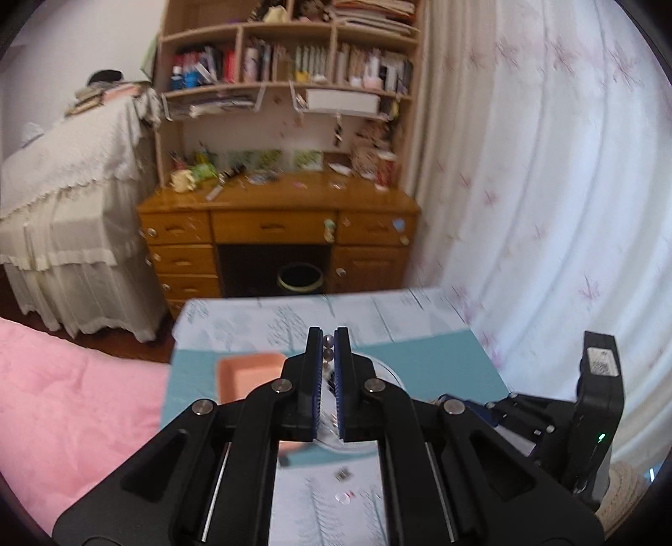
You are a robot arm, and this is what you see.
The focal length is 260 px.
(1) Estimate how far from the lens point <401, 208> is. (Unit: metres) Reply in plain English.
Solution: Point <401, 208> appears at a camera distance of 1.013 metres.
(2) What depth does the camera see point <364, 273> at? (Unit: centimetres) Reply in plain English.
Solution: The z-distance from the camera to point <364, 273> is 116.4 centimetres.
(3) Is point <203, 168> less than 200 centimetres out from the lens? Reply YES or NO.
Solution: YES
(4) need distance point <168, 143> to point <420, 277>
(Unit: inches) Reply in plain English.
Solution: The real-world distance between point <168, 143> and point <420, 277> is approximately 54.0 inches.
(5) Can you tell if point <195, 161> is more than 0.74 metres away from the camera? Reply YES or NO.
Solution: YES
